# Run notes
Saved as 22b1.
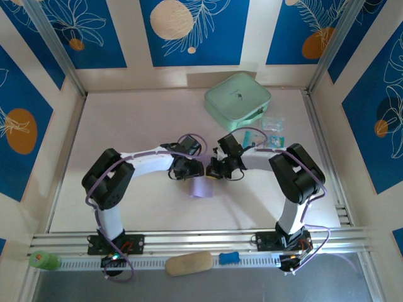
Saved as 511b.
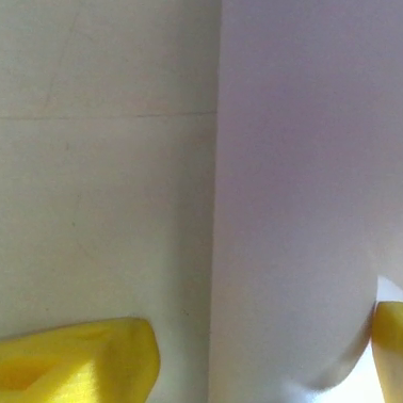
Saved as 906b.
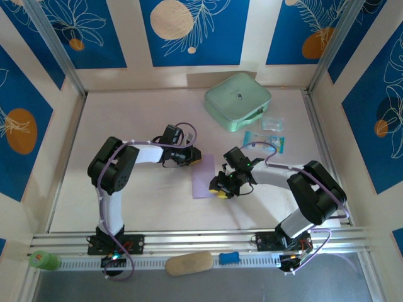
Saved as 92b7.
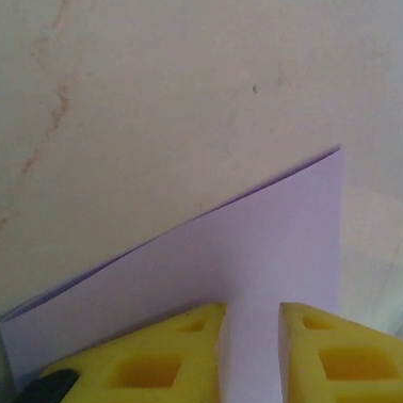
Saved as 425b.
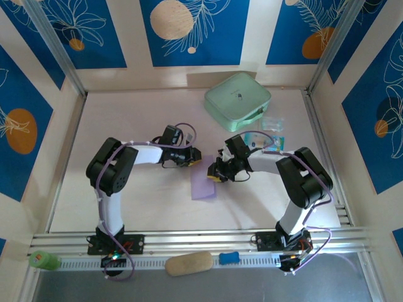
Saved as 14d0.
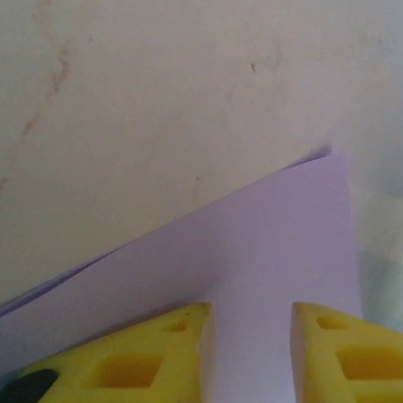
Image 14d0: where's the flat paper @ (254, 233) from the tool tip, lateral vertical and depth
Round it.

right 0 cm, up 1 cm, forward 2 cm

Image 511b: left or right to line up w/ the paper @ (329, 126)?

right

